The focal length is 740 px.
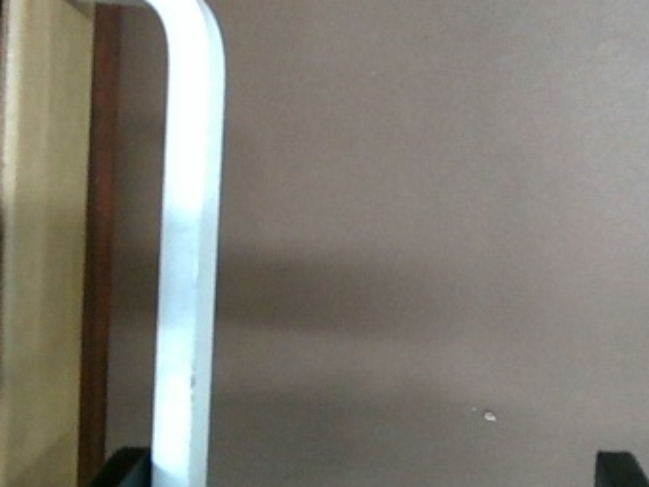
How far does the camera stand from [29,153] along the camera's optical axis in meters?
0.145

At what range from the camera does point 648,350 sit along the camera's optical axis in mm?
266

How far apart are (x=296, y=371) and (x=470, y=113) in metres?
0.121

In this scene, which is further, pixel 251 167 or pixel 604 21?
pixel 251 167

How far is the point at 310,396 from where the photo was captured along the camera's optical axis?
0.970 feet

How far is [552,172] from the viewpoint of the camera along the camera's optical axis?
268 millimetres

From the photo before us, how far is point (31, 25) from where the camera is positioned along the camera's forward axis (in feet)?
0.466

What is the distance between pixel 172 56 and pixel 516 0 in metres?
0.173

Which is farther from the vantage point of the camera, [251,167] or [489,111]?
[251,167]

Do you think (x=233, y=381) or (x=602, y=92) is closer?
(x=602, y=92)

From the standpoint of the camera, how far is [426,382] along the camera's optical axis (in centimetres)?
28.5

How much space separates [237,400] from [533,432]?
0.382 ft

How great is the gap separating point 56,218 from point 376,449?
17.9cm

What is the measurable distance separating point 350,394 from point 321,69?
12.6 cm

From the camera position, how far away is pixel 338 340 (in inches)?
11.47

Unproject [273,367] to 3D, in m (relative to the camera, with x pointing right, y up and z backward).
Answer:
(-0.019, -0.048, -0.298)

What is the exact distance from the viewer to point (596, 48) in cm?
26.1

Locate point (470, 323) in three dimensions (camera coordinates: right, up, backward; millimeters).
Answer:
(56, -31, -280)

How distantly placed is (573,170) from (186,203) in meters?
0.177

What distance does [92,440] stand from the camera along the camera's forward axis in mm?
171

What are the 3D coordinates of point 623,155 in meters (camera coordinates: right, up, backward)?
(0.111, 0.033, -0.262)
